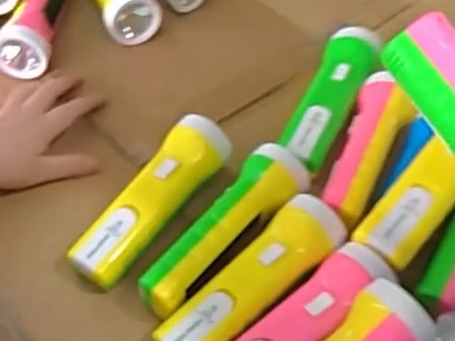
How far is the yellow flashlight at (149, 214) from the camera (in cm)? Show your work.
Opposite edges: (217, 125), (81, 276)
Real size ≈ 16.7 cm
Apparent size = √((217 − 81)² + (276 − 125)²) = 203 px
Focal length ≈ 670 px
Depth = focal length × real size / apparent size = 670 × 16.7 / 203 = 55.1 cm
